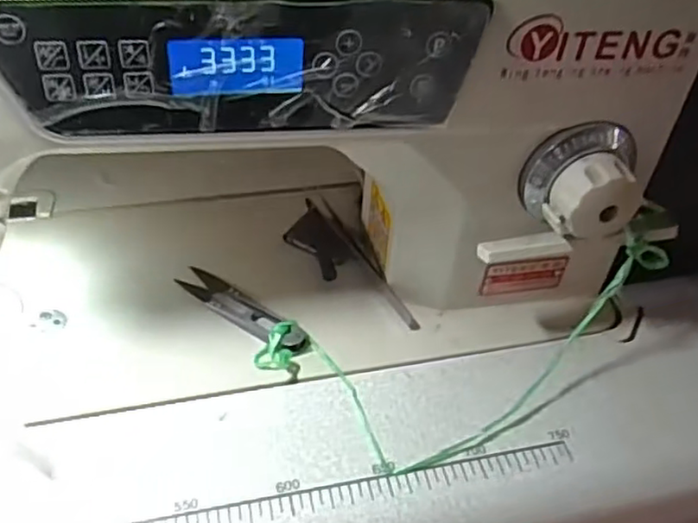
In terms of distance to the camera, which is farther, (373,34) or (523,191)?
(523,191)

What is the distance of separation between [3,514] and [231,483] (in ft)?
0.333

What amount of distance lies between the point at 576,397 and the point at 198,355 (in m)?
0.217

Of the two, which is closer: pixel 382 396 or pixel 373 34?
pixel 373 34

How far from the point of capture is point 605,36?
12.52 inches

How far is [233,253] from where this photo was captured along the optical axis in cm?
45.5

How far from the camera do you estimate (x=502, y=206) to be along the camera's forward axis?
0.376m

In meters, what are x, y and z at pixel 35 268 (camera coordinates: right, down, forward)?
(-0.202, 0.005, 0.438)

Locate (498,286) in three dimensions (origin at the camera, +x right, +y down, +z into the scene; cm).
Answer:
(9.3, 1.6, 42.1)

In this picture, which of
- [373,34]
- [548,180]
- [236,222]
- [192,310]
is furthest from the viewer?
[236,222]

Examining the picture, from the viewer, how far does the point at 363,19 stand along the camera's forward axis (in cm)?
28.6

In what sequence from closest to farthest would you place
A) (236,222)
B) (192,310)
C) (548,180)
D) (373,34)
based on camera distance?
1. (373,34)
2. (548,180)
3. (192,310)
4. (236,222)

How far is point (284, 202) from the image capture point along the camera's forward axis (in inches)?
19.10

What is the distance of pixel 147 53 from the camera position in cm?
27.7

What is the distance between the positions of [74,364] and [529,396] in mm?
255

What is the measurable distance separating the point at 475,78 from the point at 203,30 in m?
0.127

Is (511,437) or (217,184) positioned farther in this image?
(217,184)

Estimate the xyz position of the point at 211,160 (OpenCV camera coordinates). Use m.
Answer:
(-0.102, -0.074, 0.502)

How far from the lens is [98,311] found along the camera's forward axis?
1.359ft

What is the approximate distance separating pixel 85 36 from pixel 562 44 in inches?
8.27

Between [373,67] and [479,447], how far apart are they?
0.202 metres

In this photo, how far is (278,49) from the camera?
292mm

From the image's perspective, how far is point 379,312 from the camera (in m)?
0.425
